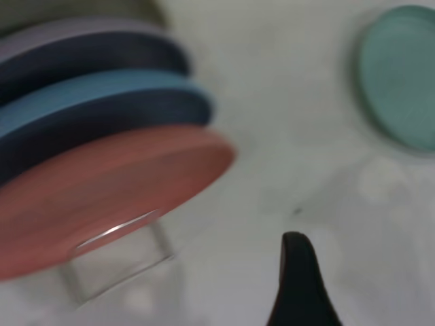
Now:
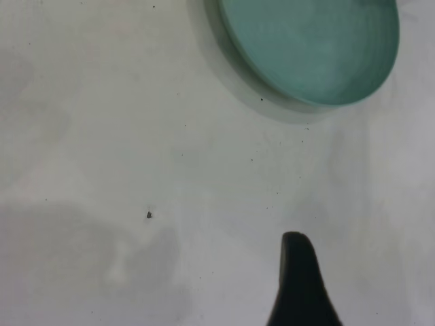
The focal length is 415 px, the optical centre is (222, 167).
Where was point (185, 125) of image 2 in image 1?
[323, 158]
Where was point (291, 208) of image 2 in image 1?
[398, 228]
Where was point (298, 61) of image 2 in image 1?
[409, 121]
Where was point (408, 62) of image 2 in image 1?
out of view
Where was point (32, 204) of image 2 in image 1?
[230, 195]
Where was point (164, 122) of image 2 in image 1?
[309, 154]
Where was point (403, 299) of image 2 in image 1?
out of view
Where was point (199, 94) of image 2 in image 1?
[334, 138]
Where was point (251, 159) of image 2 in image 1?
[369, 187]
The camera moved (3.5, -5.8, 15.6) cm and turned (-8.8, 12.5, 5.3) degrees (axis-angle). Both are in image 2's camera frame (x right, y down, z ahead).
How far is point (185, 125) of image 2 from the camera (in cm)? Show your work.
Same point in image 1: (323, 158)
Lens distortion: small
Corrected for the turn = (323, 158) rotated by (8.8, -12.5, -5.3) degrees = (227, 89)
Parallax in x = 227 - 185 = 42 px
Pixels from centre = 227 - 222 = 5 px
Depth = (focal length × move right - pixels from centre × move ahead) / parallax = (415 × 3.5 - 5 × 15.6) / 42 = (1452.5 - 78) / 42 = 1374.5 / 42 = 32.7 cm
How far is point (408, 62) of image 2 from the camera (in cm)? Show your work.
Same point in image 1: out of view, so can't triangulate
Depth by eye ≈ 45.8 cm
